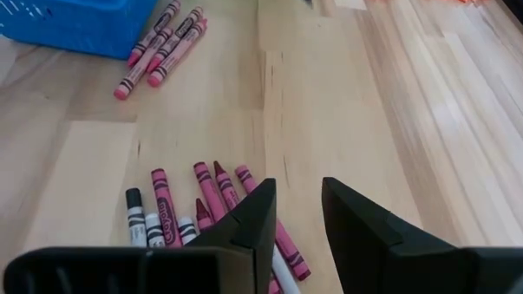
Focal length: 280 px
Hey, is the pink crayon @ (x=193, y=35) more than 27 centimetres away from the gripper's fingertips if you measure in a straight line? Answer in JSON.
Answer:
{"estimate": false}
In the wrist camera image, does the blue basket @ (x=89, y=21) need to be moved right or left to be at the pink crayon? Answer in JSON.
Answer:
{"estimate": "right"}
